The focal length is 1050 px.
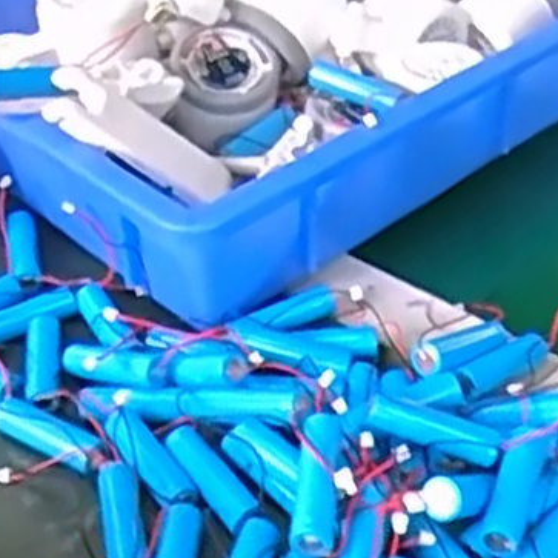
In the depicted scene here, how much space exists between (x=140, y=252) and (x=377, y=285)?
11.7 centimetres

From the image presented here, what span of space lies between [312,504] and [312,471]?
0.01m

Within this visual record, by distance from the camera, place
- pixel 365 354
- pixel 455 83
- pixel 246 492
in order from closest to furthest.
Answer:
pixel 246 492 → pixel 365 354 → pixel 455 83

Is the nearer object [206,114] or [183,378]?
[183,378]

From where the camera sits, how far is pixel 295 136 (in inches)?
19.62

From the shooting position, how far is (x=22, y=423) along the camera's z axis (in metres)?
0.43

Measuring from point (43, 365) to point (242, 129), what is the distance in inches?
6.15

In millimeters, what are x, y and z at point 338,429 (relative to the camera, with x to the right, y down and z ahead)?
(22, 54, 388)

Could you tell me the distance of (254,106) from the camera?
54.2 centimetres

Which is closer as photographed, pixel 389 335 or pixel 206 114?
pixel 389 335

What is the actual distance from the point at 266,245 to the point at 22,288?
11.9 cm

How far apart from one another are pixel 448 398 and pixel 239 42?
0.811 feet

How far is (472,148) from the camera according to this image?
532mm

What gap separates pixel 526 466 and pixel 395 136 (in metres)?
0.16

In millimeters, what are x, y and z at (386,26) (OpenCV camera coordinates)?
(61, -142, 580)

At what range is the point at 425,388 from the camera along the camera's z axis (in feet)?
1.35

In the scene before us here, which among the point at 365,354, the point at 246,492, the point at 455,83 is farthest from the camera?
the point at 455,83

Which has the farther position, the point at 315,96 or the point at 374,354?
the point at 315,96

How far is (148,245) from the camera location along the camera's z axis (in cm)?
44.4

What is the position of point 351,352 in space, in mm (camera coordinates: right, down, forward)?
(31, 31, 447)

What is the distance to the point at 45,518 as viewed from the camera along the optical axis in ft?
1.33

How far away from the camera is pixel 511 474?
0.38 meters

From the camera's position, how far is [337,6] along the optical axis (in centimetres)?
56.0
